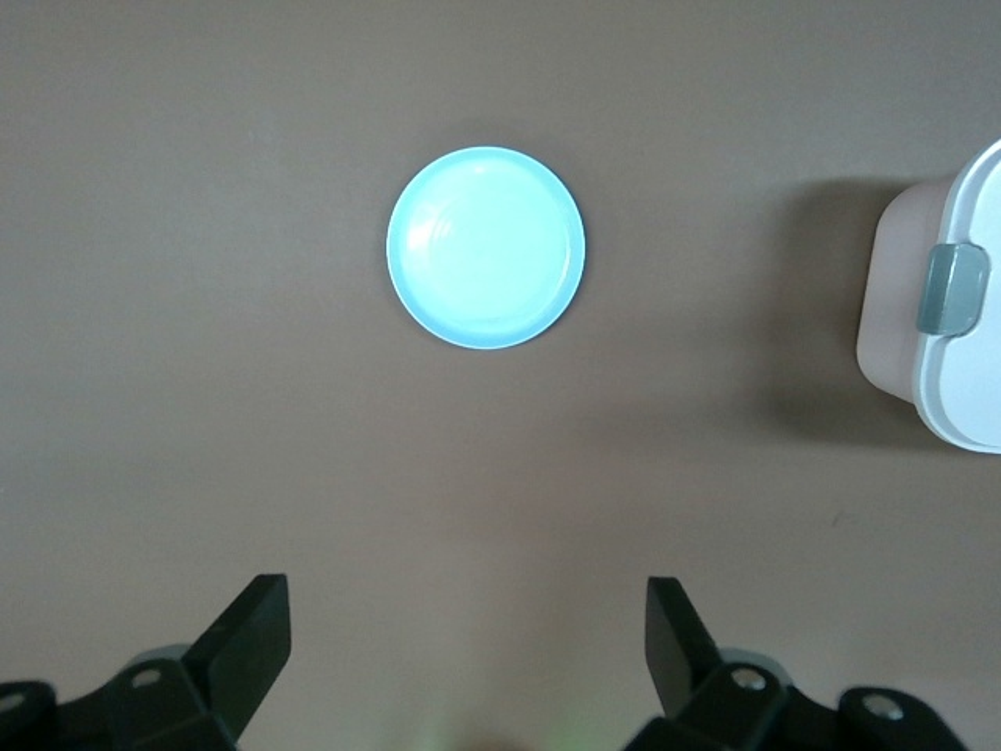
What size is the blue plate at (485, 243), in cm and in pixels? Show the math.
Real size ≈ 18.4 cm
Edges: (485, 147), (485, 348)
Size in pixels = 348 - 147 = 201 px
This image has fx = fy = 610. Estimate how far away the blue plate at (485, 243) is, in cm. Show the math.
Depth = focal length · real size / size in pixels = 610 · 18.4 / 201 = 55.8 cm
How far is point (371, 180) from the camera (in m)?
0.57
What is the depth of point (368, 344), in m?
0.60
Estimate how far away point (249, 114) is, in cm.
56.5
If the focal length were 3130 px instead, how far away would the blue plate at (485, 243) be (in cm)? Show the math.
Depth = focal length · real size / size in pixels = 3130 · 18.4 / 201 = 286.5 cm
